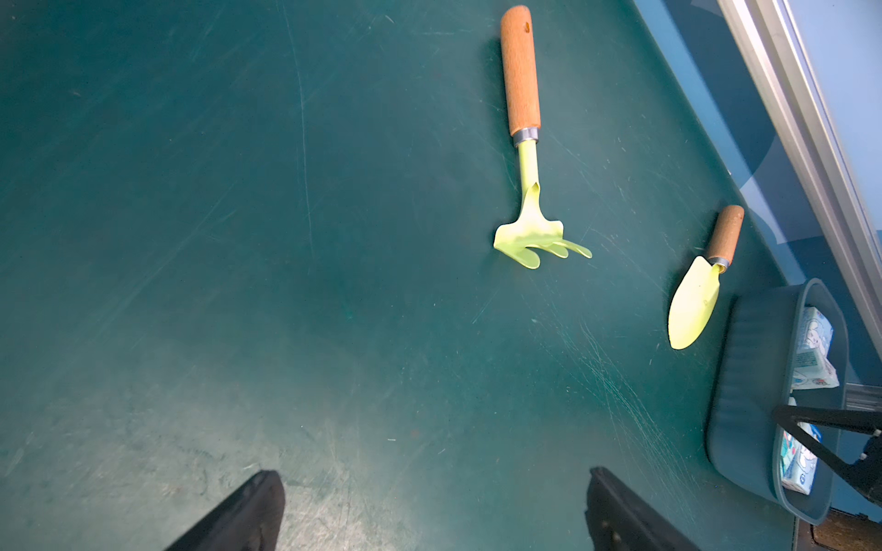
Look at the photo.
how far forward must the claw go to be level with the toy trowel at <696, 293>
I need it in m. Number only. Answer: 0.232
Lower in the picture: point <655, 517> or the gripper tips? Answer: point <655, 517>
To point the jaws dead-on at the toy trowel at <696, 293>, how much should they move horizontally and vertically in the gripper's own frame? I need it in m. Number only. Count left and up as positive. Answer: -0.279, -0.059
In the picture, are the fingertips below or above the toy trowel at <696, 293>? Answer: below
